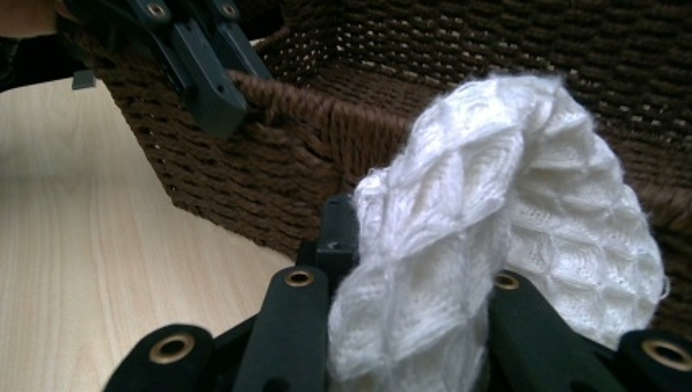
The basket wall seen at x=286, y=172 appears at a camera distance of 6.4 in.
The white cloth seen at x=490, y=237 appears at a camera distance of 2.6 in.
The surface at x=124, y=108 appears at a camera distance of 7.9 in.
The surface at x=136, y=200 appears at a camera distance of 10.3 in.
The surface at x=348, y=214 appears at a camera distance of 3.8 in.
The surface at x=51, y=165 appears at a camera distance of 11.5 in.
